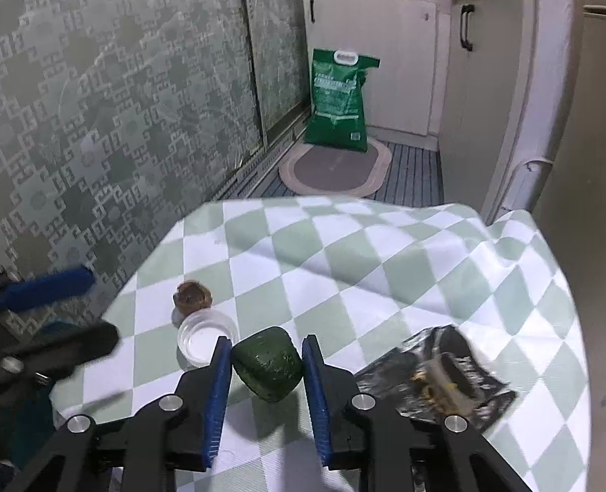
the worktop @ x=369, y=276 distance to camera: 7 inches.
lens-to-spot at pixel x=77, y=303 distance: 17 inches.
the spot at pixel x=496, y=138 depth estimate: 16 inches.
depth excess of the spot at pixel x=33, y=211 over the spot at pixel x=530, y=282: 6 inches.
the spot at pixel x=193, y=164 observed depth: 27 inches.
